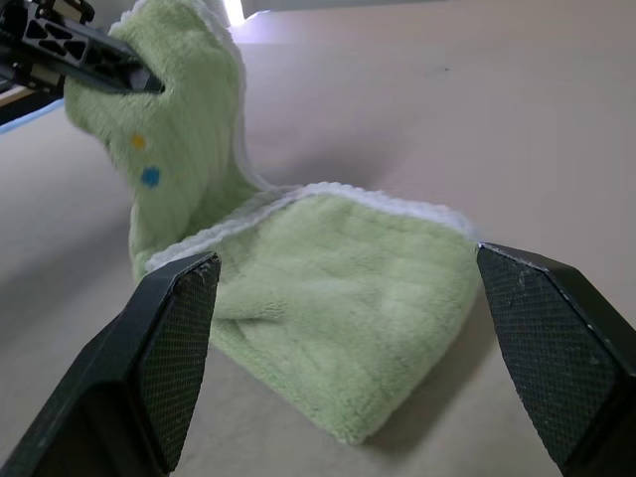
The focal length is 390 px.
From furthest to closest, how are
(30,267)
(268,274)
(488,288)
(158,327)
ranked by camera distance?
1. (30,267)
2. (268,274)
3. (488,288)
4. (158,327)

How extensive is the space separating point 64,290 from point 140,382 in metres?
0.237

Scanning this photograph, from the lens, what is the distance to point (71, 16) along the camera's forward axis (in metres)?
0.204

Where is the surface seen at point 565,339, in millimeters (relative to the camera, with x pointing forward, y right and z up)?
(68, 44, -18)

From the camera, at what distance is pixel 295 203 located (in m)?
0.232

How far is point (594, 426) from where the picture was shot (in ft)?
0.202

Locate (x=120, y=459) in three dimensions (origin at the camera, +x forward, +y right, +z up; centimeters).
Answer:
(5.9, -2.9, -3.4)

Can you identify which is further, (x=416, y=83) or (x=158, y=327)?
(x=416, y=83)

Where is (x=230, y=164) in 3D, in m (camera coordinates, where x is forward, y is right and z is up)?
(0.258, -0.055, 0.048)

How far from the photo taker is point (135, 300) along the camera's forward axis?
70 millimetres

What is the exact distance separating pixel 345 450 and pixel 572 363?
0.096 metres

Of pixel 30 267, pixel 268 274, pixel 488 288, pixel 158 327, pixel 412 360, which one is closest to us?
pixel 158 327

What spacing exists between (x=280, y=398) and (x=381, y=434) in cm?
4.2

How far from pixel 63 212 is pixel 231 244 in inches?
8.22

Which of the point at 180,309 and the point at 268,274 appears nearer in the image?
the point at 180,309

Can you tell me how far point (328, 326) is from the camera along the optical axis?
154 mm

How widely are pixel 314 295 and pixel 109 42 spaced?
16.9 cm

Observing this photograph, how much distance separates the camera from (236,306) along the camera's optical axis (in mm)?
175

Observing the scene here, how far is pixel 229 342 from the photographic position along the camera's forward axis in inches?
6.74

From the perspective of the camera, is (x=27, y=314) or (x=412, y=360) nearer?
(x=412, y=360)

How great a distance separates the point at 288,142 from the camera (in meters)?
0.333

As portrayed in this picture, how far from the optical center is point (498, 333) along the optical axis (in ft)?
0.305

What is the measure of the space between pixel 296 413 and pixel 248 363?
28 mm
